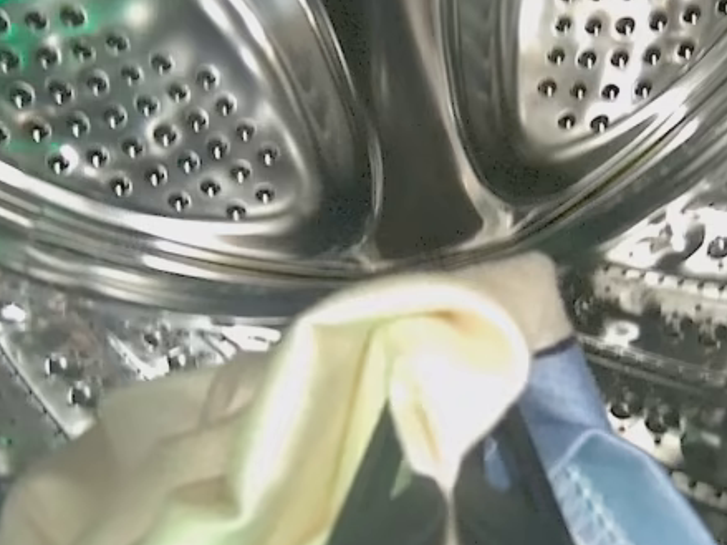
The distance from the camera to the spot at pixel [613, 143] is 38.3 centimeters.
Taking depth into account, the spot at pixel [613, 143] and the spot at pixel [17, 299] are 27.3 centimeters apart.
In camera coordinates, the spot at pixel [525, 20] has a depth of 34.3 centimeters.
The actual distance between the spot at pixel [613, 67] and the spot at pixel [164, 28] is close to 19.5 centimeters.
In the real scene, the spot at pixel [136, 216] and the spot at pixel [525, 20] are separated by 19.7 centimeters, point to point.
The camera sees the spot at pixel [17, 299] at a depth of 36.0 centimeters.
